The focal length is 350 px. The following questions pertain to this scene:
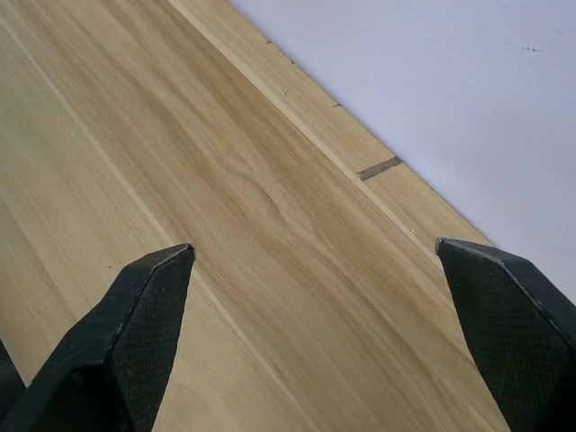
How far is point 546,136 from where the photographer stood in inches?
8.35

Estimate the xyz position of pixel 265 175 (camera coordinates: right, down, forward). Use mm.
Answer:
(-19, -31, 287)

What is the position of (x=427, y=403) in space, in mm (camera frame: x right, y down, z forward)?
(93, 127, 234)

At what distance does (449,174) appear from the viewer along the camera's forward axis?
0.286 m

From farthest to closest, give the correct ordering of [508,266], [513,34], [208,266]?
1. [208,266]
2. [513,34]
3. [508,266]

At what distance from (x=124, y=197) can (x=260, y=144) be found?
11.5 centimetres

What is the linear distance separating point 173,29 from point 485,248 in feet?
1.147

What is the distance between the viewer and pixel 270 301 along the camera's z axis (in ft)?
0.807

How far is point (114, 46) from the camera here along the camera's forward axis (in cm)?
31.6

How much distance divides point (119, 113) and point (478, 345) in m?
0.299

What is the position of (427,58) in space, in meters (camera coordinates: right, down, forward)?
(0.097, -0.108, 0.244)

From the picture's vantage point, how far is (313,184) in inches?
11.41

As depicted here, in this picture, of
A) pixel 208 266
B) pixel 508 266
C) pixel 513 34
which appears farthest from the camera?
pixel 208 266

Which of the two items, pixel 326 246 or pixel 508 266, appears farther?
pixel 326 246

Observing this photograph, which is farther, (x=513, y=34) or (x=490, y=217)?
(x=490, y=217)

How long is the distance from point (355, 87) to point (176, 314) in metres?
0.280

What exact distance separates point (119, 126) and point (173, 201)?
82mm

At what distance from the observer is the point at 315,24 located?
12.27 inches

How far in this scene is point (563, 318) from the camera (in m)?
0.061

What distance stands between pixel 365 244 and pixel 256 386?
5.06 inches

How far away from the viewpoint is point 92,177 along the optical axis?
0.857ft

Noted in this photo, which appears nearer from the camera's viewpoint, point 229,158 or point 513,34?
point 513,34

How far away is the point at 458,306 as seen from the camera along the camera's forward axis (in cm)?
9.1
